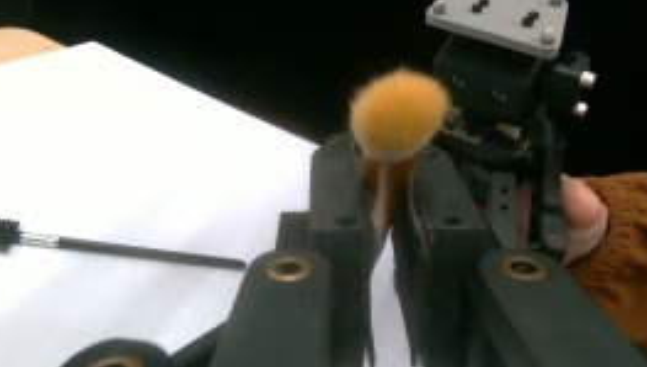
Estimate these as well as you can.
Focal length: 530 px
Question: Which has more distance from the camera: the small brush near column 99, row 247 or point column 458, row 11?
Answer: small brush near column 99, row 247

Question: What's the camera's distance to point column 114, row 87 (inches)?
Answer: 19.8

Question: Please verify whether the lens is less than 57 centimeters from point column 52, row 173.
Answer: yes

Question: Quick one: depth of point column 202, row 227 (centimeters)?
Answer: 37.7

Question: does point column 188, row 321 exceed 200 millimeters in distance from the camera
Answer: yes

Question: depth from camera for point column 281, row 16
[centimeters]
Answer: 110.0

